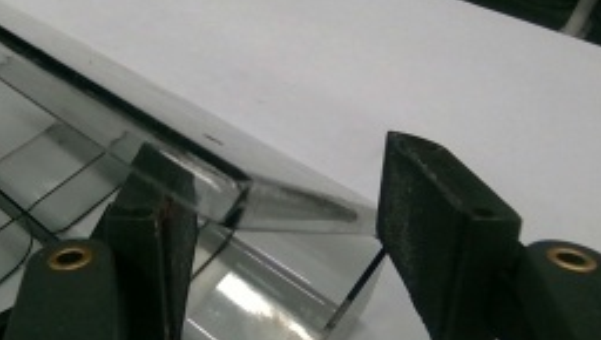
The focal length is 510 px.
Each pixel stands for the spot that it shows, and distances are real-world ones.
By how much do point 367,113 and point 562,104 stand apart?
0.357 feet

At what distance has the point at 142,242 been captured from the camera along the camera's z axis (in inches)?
2.73

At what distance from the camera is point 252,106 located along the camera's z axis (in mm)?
275

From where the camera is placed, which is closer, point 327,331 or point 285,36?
point 327,331

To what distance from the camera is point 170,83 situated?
0.286 meters

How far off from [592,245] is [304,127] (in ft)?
0.454

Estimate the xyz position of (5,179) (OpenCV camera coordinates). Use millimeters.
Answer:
(-139, 5, 227)

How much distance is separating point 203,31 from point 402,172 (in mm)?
265

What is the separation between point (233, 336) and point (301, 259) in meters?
0.042

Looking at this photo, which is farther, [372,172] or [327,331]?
[372,172]

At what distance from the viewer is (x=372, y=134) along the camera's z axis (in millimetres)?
268

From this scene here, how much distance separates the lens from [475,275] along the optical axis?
0.072 meters

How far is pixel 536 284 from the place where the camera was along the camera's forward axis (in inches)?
2.51

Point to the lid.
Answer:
(57, 92)

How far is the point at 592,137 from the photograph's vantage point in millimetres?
278

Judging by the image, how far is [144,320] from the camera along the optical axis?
0.069m

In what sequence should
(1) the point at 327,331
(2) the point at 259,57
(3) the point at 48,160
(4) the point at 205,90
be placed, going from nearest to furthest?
1. (1) the point at 327,331
2. (3) the point at 48,160
3. (4) the point at 205,90
4. (2) the point at 259,57

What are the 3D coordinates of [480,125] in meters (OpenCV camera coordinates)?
(0.093, -0.024, 0.278)
